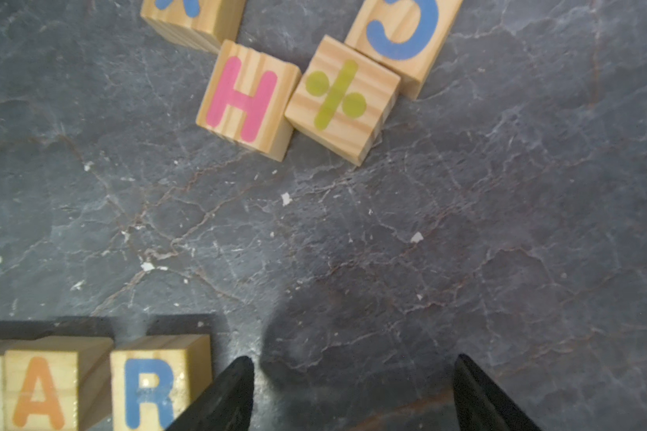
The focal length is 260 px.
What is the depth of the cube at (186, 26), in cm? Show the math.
True span ≈ 3.3 cm
Edge pixels: (151, 26), (239, 26)
Span in pixels = 239 − 151 = 88 px
Distance from the camera = focal length × true span / span in pixels = 260 × 3.3 / 88 = 9.8 cm
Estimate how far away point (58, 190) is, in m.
0.114
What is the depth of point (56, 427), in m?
0.099
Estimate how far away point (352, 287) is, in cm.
10.3
